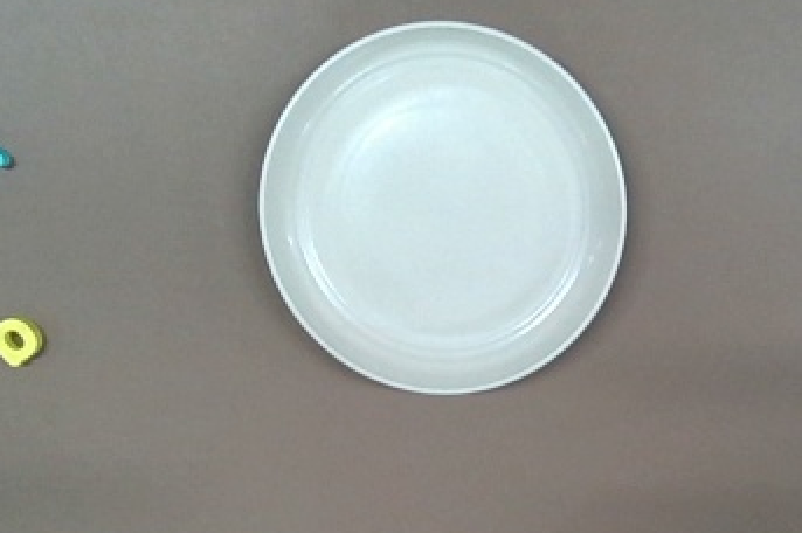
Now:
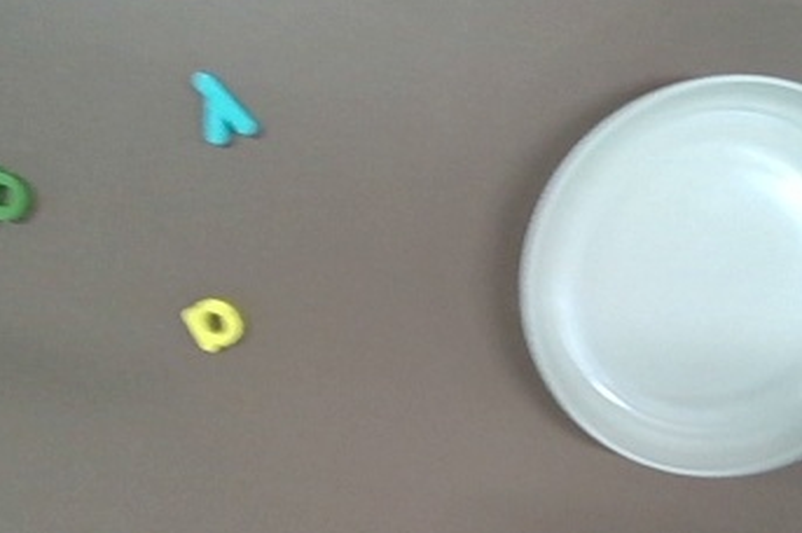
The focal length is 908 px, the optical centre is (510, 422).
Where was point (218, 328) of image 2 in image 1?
[20, 344]
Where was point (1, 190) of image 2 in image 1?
out of view
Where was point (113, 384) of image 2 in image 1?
out of view
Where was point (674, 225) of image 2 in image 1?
[395, 172]
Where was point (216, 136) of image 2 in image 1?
out of view
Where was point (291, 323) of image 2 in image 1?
[83, 328]
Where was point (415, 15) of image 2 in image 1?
[121, 32]
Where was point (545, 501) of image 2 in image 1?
[351, 446]
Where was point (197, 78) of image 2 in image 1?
out of view
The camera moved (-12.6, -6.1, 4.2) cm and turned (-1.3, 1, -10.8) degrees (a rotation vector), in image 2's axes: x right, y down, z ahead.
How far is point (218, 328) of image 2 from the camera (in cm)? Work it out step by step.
Same point in image 1: (20, 344)
Lens distortion: small
Corrected for the turn = (20, 344) rotated by (1.3, -1, 10.8) degrees = (23, 229)
Shift in x = 23 - 218 = -195 px
Pixels from centre = 23 - 510 = -487 px
Depth = (focal length * move right - pixels from centre * move ahead) / shift = (908 * (-12.6) - (-487) * 4.2) / (-195) = (-11440.8 - (-2045.4)) / (-195) = -9395.4 / (-195) = 48.2 cm
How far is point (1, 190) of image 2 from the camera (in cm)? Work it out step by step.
Same point in image 1: out of view, so can't triangulate
Depth by eye ~ 45.1 cm
